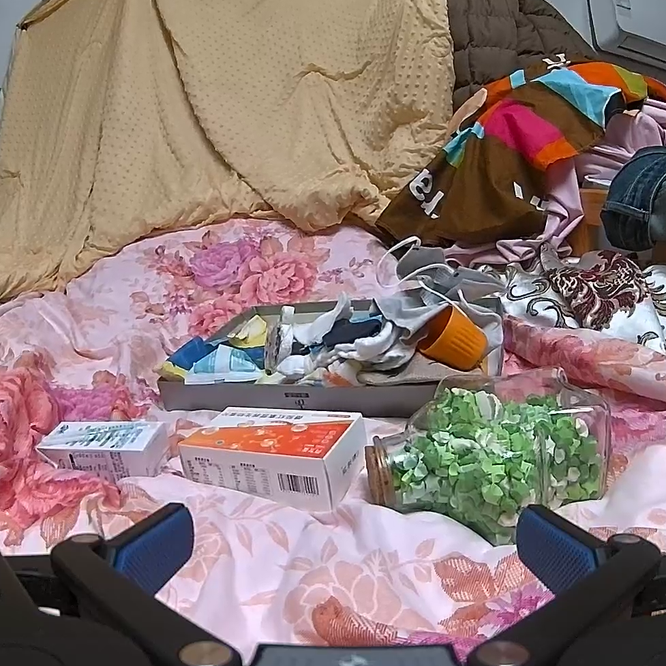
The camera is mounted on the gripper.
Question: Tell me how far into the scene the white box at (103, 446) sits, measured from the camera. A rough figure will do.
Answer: I'd say 363 mm.

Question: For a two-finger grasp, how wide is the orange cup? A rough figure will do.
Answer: 55 mm or so.

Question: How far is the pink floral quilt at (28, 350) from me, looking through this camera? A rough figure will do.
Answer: 484 mm, roughly.

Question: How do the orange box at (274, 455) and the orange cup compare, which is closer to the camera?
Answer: The orange box is closer.

